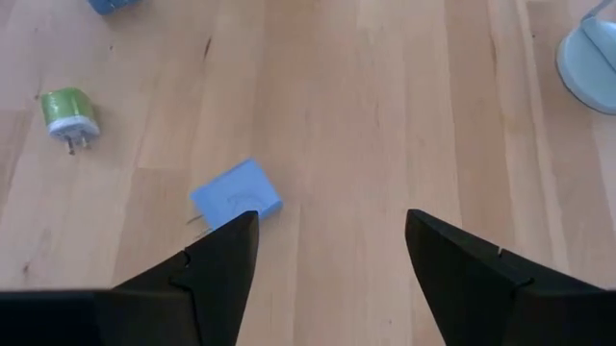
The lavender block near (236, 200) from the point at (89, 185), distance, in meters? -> 0.13 meters
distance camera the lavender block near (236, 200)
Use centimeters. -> 23 centimeters
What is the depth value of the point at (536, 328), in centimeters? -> 5 centimeters
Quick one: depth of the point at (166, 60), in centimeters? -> 29 centimeters
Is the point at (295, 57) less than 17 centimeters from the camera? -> no
